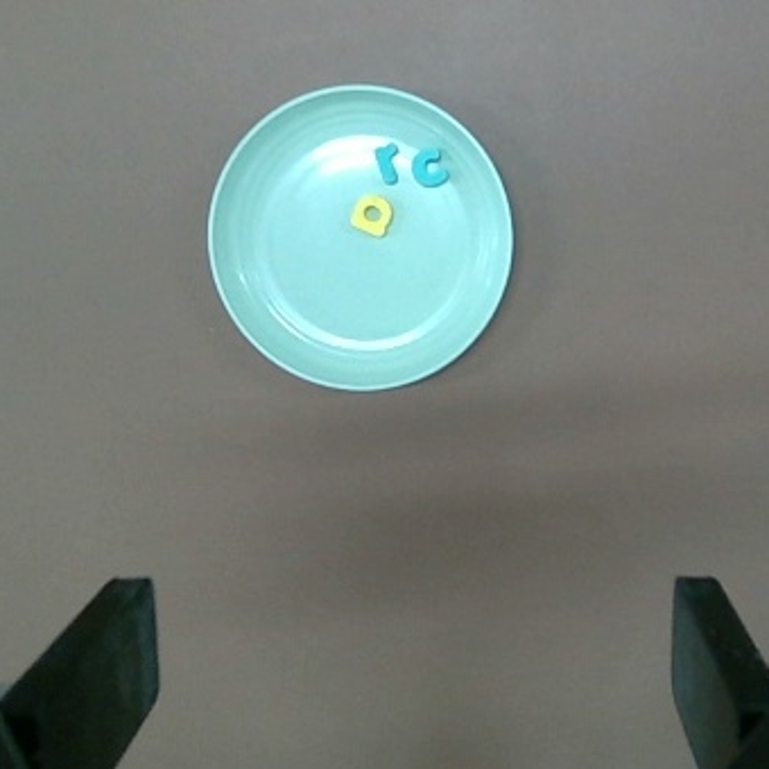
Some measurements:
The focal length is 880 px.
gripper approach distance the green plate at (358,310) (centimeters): 43
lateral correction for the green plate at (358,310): left
